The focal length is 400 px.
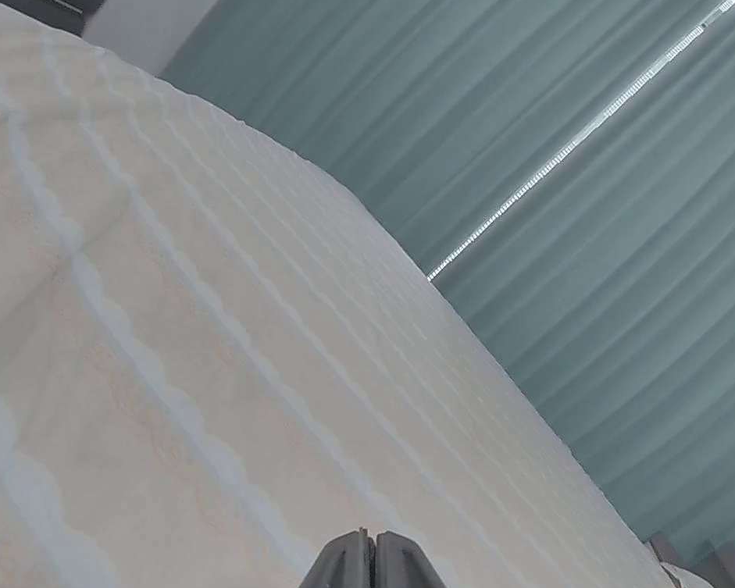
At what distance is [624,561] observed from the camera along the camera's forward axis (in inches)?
23.18

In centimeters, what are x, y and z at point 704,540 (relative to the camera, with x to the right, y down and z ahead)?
(136.2, 95.5, 114.2)

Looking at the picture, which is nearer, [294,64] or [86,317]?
[86,317]

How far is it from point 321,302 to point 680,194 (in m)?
1.377

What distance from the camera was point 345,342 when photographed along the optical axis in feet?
1.185

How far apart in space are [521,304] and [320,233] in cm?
98.8

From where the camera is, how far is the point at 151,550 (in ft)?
0.364

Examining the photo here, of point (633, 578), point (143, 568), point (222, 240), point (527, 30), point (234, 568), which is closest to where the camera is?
point (143, 568)

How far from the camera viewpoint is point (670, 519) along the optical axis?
1185 millimetres

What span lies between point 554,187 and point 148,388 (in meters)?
1.403

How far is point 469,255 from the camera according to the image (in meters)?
1.396

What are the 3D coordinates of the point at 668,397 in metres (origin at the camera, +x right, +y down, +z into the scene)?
(1.054, 0.341, 1.182)

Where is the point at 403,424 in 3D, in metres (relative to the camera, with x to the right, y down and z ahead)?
(0.030, 0.109, 0.330)

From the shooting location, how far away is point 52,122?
237 mm

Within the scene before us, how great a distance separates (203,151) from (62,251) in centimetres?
29.8

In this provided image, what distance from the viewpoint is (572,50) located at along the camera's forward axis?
123.1 cm

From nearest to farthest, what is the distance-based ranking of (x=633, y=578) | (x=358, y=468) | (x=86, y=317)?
(x=86, y=317) → (x=358, y=468) → (x=633, y=578)

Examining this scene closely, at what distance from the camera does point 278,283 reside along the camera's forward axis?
13.57 inches

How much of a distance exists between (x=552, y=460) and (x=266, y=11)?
1.993 m

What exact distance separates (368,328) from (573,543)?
0.398m

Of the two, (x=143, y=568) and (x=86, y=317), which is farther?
(x=86, y=317)

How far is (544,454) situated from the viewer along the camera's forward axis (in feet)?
2.202

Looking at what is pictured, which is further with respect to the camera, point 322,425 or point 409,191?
point 409,191
